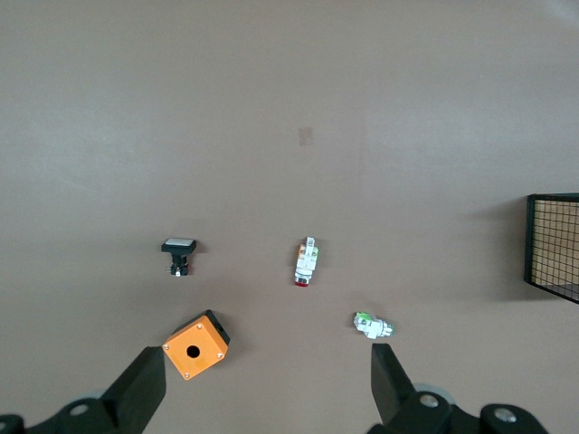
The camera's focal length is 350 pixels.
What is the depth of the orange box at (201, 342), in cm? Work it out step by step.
Actual span ≈ 9.3 cm
Endpoints: (172, 361), (222, 330)
Span in the image = sqrt((222 - 172)^2 + (361 - 330)^2) = 59 px
Depth = focal length * actual span / span in the image = 350 * 9.3 / 59 = 55.2 cm
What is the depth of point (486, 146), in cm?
59.4
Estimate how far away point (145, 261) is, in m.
0.611
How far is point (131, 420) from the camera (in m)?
0.119
